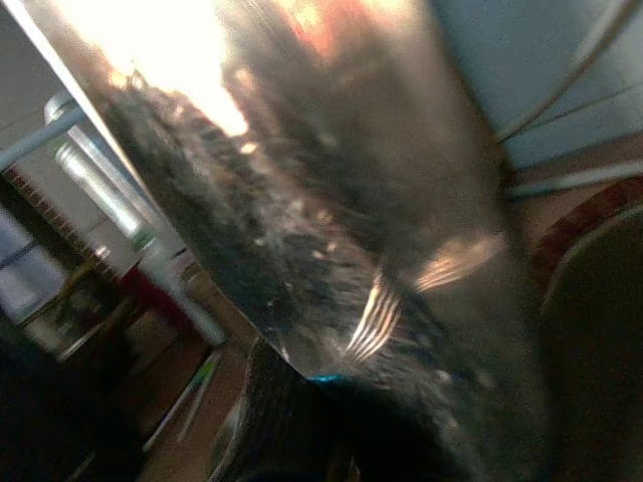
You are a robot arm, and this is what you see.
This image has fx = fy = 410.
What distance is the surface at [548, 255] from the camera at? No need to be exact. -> I'd say 28 cm.
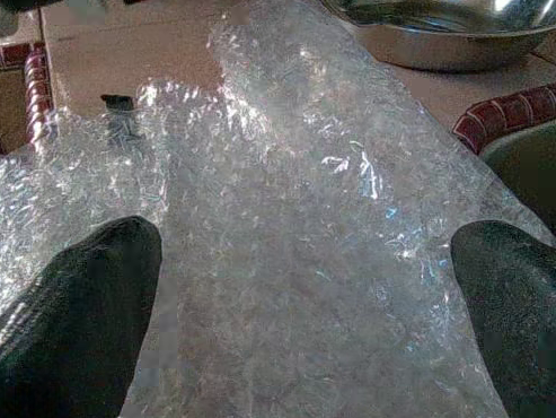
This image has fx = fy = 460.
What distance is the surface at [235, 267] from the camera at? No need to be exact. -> I'd say 13 cm.
